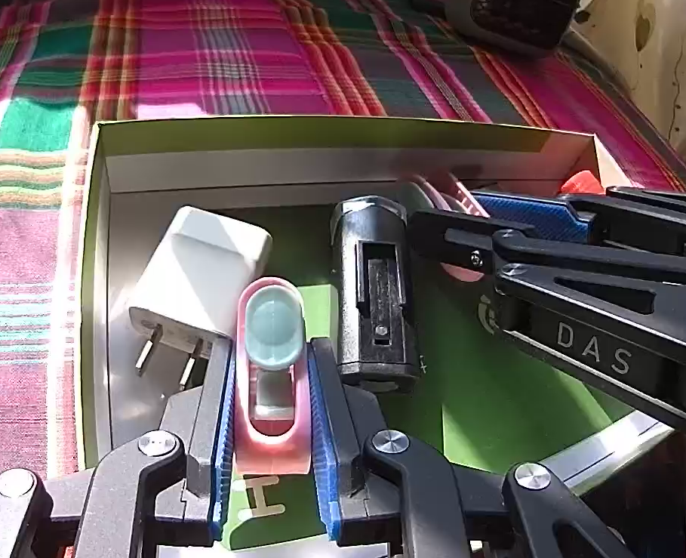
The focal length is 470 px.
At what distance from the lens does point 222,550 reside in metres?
0.105

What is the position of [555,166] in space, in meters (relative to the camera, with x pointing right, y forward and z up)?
(0.115, 0.225, 0.056)

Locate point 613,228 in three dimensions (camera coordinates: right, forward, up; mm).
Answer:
(101, 151, 16)

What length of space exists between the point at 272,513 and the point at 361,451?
49mm

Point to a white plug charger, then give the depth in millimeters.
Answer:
[193, 279], 126 millimeters

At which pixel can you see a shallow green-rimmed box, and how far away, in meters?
(314, 131), 0.165 meters

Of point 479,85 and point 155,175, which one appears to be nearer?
point 155,175

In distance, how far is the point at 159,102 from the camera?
19.5 cm

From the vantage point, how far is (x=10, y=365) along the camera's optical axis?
0.374ft

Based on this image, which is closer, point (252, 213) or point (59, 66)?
point (252, 213)

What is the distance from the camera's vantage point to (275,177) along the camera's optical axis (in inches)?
6.87

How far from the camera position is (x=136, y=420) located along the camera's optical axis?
117 mm

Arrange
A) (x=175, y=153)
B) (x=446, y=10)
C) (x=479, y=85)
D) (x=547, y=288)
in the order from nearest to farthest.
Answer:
(x=547, y=288)
(x=175, y=153)
(x=479, y=85)
(x=446, y=10)

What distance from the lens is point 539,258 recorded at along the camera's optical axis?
120 millimetres

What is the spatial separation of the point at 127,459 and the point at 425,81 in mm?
270

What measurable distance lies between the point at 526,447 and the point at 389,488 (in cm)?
9.2

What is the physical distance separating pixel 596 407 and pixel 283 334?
0.136 m

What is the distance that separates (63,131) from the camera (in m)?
0.169

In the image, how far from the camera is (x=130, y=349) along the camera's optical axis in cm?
12.8
